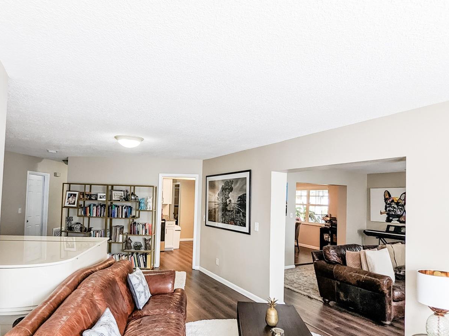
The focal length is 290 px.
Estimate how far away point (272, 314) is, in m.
2.598
